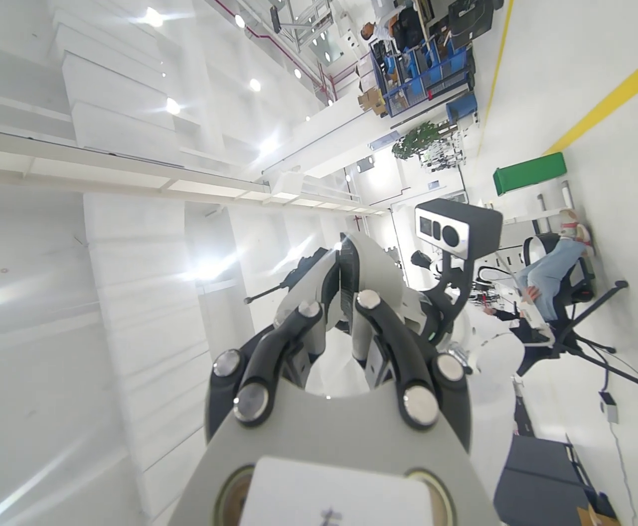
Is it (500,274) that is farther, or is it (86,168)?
(86,168)

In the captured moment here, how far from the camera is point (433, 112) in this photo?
14.620 ft

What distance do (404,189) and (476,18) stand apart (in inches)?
184.04

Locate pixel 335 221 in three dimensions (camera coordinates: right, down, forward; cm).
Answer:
(-9.7, -80.5, 747.4)

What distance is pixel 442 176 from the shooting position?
6.345 metres

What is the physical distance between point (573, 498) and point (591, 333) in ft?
8.003

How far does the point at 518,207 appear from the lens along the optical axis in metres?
3.109

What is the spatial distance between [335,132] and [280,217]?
102.00 inches

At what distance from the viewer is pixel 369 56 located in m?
4.273

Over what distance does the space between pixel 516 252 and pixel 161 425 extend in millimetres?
6385

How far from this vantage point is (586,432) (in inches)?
102.34

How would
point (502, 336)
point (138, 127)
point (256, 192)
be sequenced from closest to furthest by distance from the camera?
point (502, 336), point (138, 127), point (256, 192)

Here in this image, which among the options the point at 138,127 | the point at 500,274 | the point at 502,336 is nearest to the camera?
the point at 502,336

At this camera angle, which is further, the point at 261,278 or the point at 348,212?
the point at 348,212

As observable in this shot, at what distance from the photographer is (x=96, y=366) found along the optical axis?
3644mm

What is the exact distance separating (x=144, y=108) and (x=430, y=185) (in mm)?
6794

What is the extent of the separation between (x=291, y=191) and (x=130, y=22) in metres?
4.036

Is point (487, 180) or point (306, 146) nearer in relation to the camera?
point (487, 180)

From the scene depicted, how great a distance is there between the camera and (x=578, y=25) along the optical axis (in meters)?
1.309

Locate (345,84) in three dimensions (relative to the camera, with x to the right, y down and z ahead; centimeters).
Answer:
(22.2, -474.7, 652.8)

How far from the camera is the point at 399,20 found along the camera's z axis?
3108 mm

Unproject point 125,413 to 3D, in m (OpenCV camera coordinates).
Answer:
(-3.636, 2.865, 3.804)

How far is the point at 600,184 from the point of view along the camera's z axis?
1.481 m
